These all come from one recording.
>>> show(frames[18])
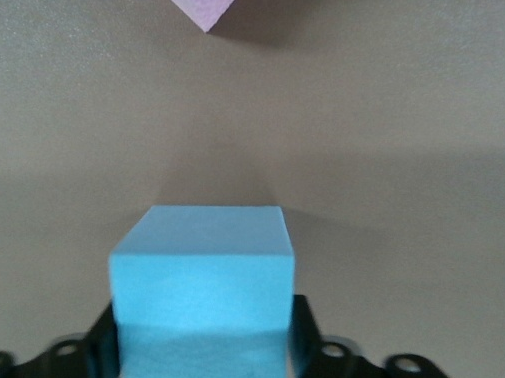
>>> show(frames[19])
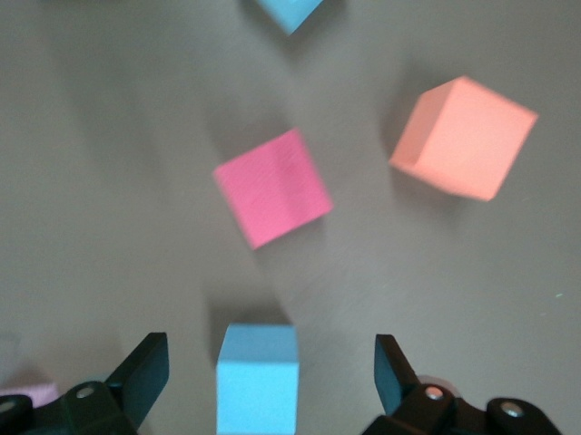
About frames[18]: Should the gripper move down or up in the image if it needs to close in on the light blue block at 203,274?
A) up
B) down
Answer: A
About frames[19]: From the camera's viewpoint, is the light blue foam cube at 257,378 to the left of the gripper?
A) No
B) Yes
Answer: B
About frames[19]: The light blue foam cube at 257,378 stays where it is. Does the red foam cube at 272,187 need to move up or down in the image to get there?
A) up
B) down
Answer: B
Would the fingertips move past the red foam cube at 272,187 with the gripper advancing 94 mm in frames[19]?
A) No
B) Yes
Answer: B
